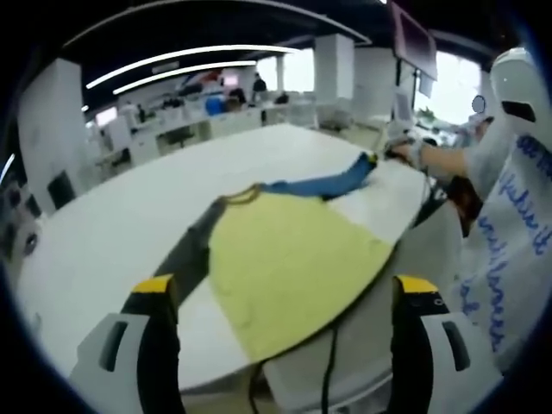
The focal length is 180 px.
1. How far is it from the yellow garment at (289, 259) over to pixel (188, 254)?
approx. 0.231 meters
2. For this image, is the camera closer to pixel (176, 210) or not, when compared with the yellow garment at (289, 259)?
nope
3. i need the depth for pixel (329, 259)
approx. 0.360 meters
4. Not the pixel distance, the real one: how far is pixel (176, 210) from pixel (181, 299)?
approx. 0.311 meters
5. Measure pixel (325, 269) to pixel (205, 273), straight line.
approx. 0.243 meters
